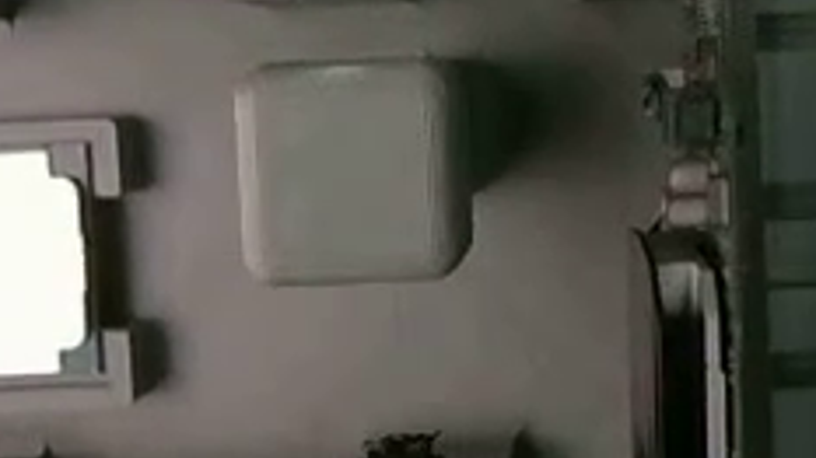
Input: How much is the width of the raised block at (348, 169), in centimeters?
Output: Approx. 2.8 cm
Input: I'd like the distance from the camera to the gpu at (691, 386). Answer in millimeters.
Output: Approx. 241 mm
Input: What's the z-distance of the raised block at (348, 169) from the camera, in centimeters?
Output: Approx. 17.7 cm
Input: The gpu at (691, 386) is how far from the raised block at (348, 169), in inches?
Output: Approx. 3.6 in
